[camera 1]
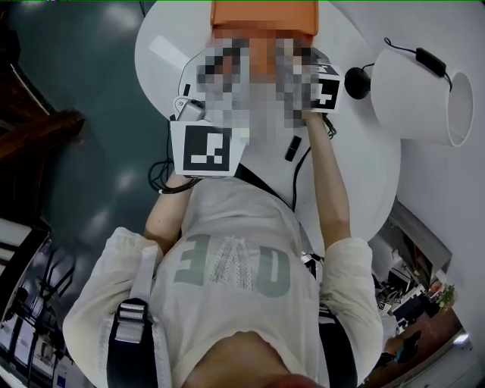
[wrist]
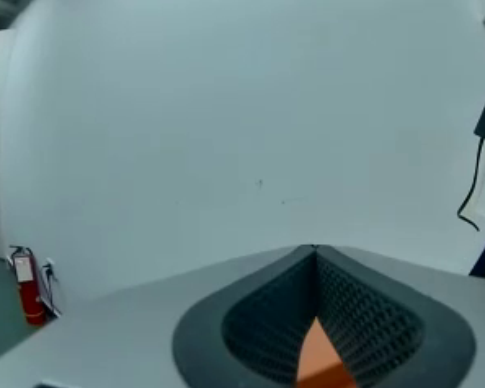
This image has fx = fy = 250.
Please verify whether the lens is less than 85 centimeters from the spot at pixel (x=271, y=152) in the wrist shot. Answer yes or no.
Yes
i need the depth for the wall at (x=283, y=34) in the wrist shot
Roughly 45.4 centimeters from the viewpoint.
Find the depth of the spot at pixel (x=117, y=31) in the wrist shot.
I'd say 76.8 centimeters.
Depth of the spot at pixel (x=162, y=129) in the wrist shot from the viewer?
The spot at pixel (x=162, y=129) in the wrist shot sits about 67.4 centimeters away.
